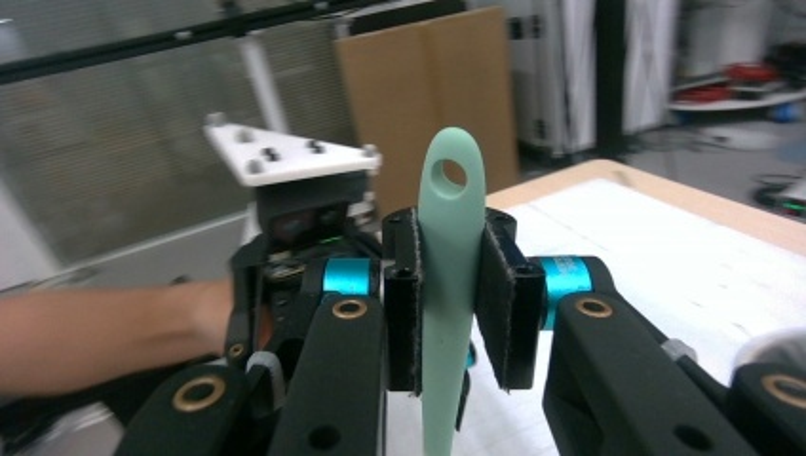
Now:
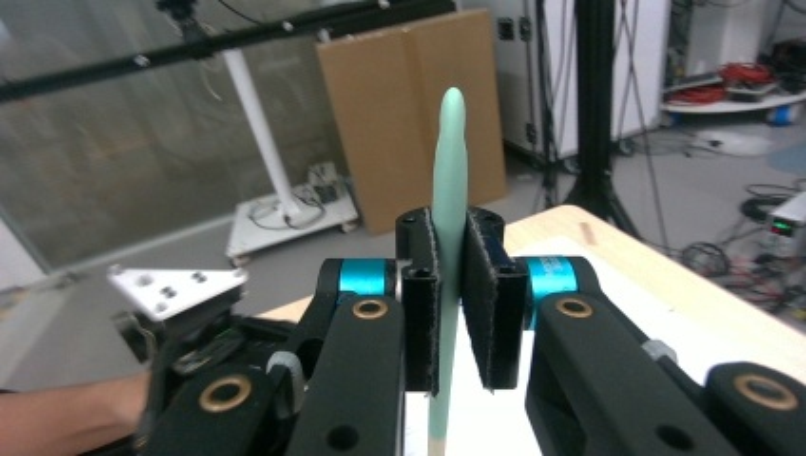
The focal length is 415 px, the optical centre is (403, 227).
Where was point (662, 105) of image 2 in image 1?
[667, 104]
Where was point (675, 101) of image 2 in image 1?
[680, 100]
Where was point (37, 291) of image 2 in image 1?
[50, 286]
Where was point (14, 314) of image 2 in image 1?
hidden
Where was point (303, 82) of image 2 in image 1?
[317, 81]
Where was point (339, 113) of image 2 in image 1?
[356, 105]
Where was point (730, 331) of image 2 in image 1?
[779, 238]
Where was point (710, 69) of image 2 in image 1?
[714, 69]
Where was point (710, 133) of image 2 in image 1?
[715, 130]
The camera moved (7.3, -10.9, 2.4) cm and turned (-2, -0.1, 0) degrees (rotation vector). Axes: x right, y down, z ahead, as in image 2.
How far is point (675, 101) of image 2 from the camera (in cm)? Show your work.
In image 1: (680, 100)
Lens distortion: small
Without the rotation = (680, 100) rotated by (2, 0.1, 0) degrees = (684, 84)
Disparity in y = 84 - 101 = -17 px
Pixels from centre = 84 - 227 = -143 px
Depth = (focal length · move down - pixels from centre · move ahead) / disparity = (415 · (-10.9) - (-143) · 2.4) / (-17) = (-4523.5 - (-343.2)) / (-17) = -4180.3 / (-17) = 245.9 cm
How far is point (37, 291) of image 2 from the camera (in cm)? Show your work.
In image 1: (50, 286)
Lens distortion: small
Without the rotation = (50, 286) rotated by (2, 0.1, 0) degrees = (53, 271)
Disparity in y = 271 - 291 = -20 px
Pixels from centre = 271 - 227 = 44 px
Depth = (focal length · move down - pixels from centre · move ahead) / disparity = (415 · (-10.9) - 44 · 2.4) / (-20) = (-4523.5 - 105.6) / (-20) = -4629.1 / (-20) = 231.5 cm
